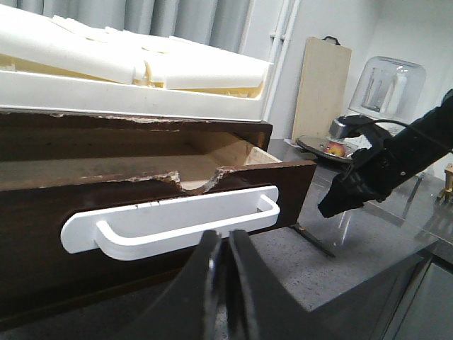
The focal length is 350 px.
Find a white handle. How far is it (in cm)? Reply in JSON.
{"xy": [144, 230], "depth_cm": 26.7}
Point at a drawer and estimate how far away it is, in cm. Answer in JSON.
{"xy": [69, 166], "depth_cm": 39.7}
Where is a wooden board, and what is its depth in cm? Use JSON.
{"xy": [326, 59], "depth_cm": 132.6}
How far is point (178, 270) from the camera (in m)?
0.437
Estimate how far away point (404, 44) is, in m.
1.439
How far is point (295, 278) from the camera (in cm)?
51.2
